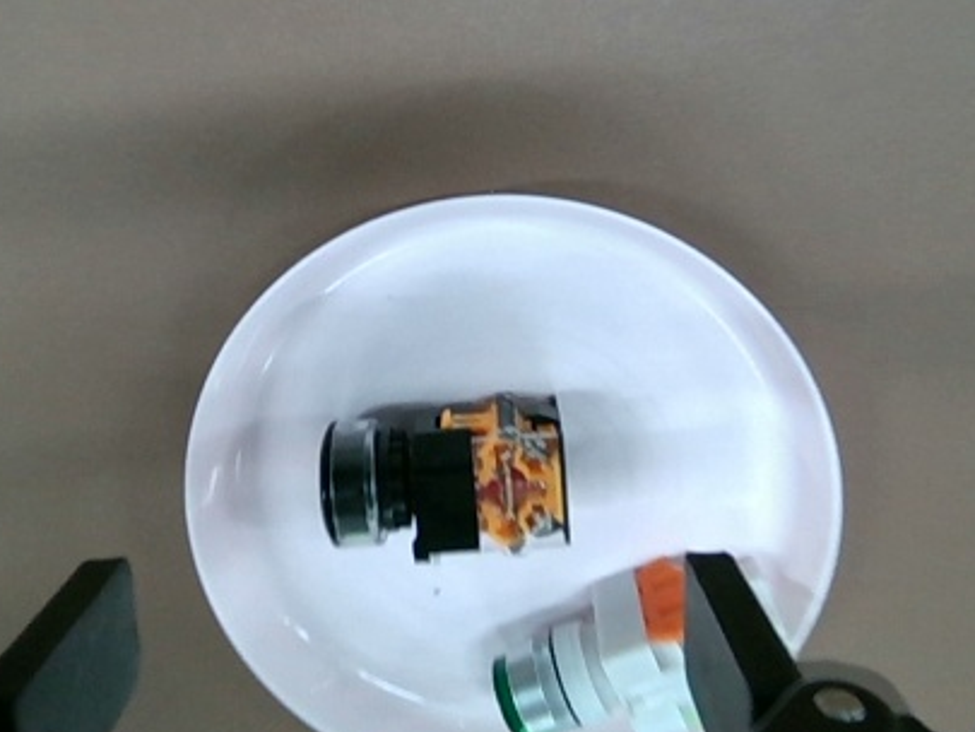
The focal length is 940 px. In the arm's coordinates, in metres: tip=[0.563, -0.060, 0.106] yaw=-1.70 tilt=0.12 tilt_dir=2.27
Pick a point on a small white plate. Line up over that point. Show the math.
Small white plate: at (456, 299)
Going straight down, the gripper lands at: (460, 353)
Offset right in the image ≈ -0.001 m
Offset up in the image ≈ 0.017 m
Image right, in the arm's axes = (cos(yaw), sin(yaw)) = (cos(-1.70), sin(-1.70)) = (-0.129, -0.992)
Image up, in the arm's axes = (-sin(yaw), cos(yaw)) = (0.992, -0.129)
Move = offset right × image right + offset up × image up = -0.001 × (-0.129, -0.992) + 0.017 × (0.992, -0.129) = (0.017, -0.001) m
Target = tip + move = (0.563, -0.060) + (0.017, -0.001) = (0.580, -0.061) m
Length of the move = √(0.017² + (-0.001)²) = 0.017 m
Already lined up (within 0.02 m)? 0.017 < 0.02, so yes
